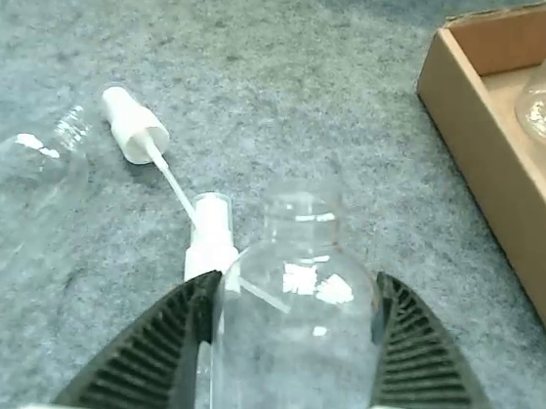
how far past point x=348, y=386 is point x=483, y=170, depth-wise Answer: 8.9 cm
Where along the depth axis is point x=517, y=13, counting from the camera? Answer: 21.3 cm
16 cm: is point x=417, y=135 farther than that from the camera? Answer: yes
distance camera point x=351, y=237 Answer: 20.1 cm
